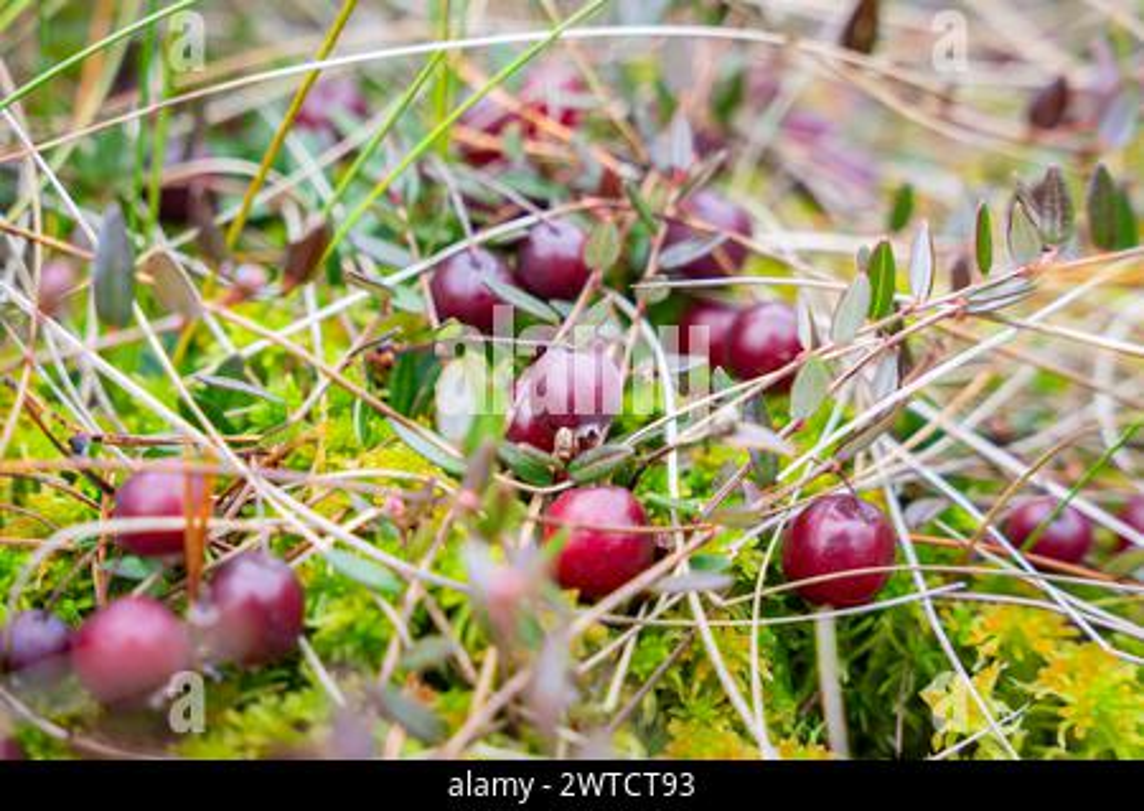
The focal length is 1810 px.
From where this photo was taken, how far away is the cranberry at (130,649) (m)? Reply in plain English.
Answer: Roughly 0.176 m from the viewpoint.
Roughly how far is the cranberry at (130,649) from the small green leaf at (113,270) in the actual scene (m)? Reply in plain English.
Answer: Just about 0.040 m.
camera to point (542,273) distance pls
Give it in m. Reply in plain English.
Answer: 0.232 m from the camera.
